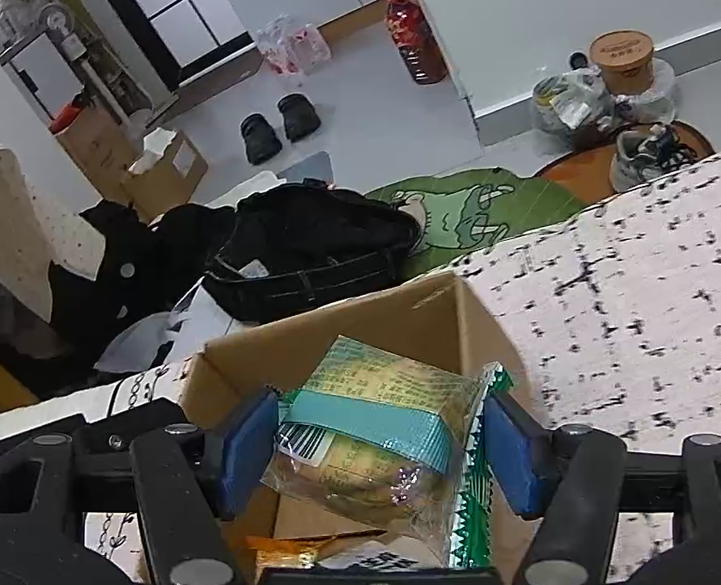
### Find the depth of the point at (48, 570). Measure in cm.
5.4

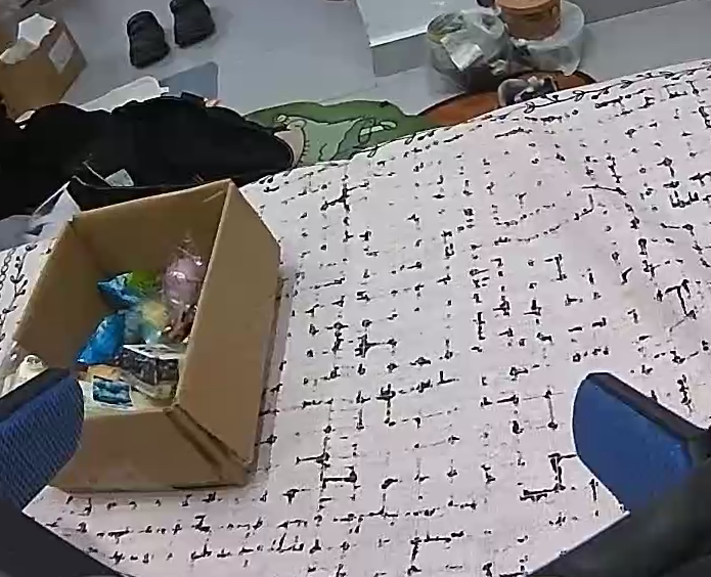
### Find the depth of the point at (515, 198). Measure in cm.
55.4

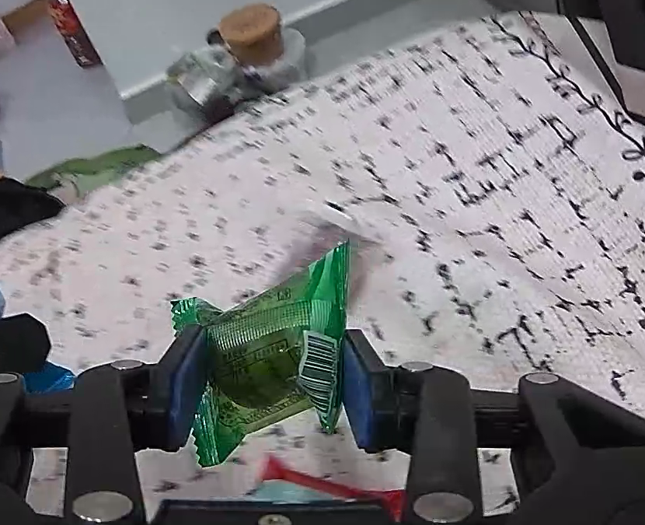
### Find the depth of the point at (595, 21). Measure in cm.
33.7

